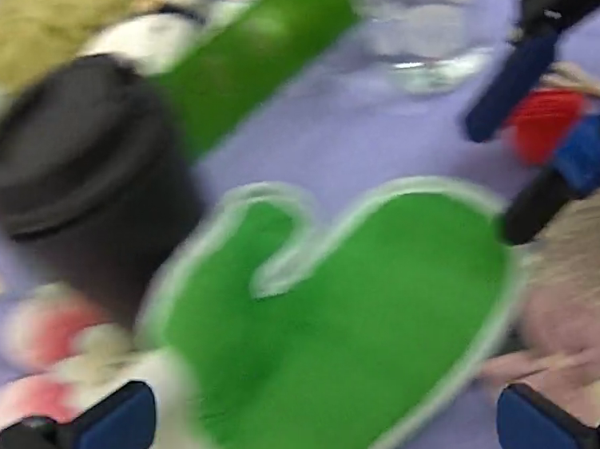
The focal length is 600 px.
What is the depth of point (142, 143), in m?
0.19
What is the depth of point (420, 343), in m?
0.22
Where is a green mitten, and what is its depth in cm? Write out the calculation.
Pixel: (311, 347)
Edge pixels: (188, 242), (406, 435)
Size in the image = sqrt((406 - 188)**2 + (435 - 242)**2) = 291 px
Actual size ~ 10.8 cm
Depth = focal length * actual size / size in the image = 600 * 10.8 / 291 = 22.3 cm
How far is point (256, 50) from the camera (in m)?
0.34
